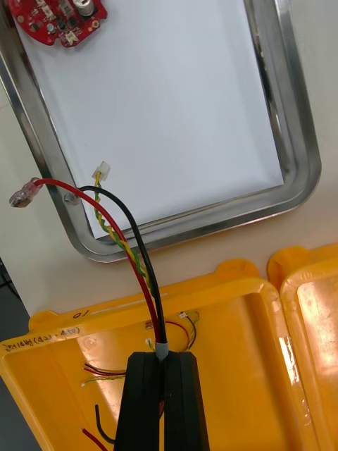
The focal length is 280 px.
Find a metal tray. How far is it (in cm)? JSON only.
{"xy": [299, 147], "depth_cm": 25.7}
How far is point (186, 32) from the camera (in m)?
0.256
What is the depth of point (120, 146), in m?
0.289
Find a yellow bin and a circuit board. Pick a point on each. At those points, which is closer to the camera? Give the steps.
Yellow bin: at (246, 331), depth ≈ 33.3 cm
Circuit board: at (60, 21), depth ≈ 25.1 cm
Compare the depths: 25.1 < 33.3
Answer: circuit board
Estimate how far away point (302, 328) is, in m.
0.256
